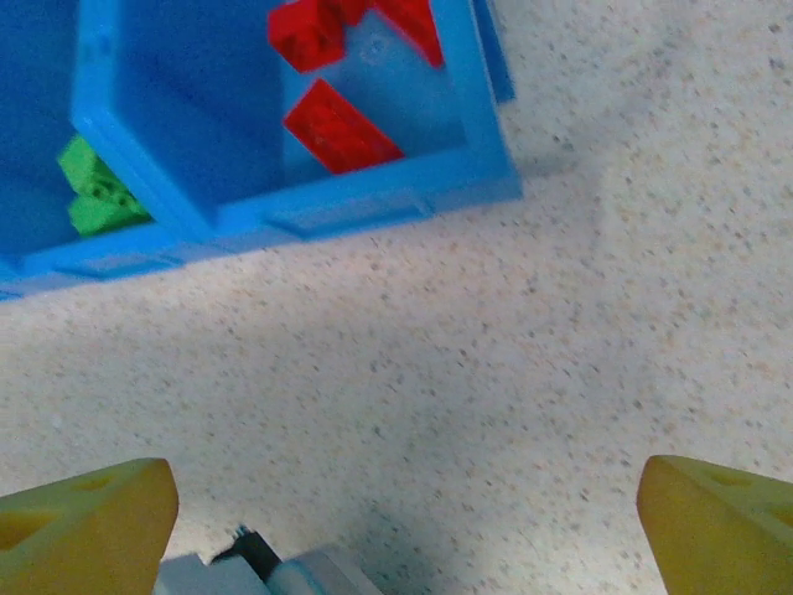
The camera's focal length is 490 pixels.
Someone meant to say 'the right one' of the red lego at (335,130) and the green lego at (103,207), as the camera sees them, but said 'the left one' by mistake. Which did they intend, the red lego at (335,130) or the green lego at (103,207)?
the red lego
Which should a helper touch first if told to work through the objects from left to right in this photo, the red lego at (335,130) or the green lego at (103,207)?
the green lego
